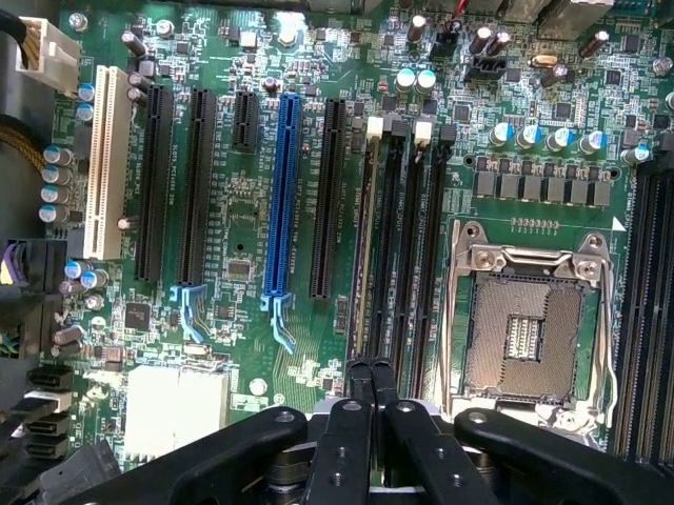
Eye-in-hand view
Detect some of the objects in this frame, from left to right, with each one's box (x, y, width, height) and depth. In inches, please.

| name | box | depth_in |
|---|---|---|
| white power connector | [15, 17, 66, 81] | 7.1 |
| green computer motherboard | [60, 0, 614, 468] | 7.3 |

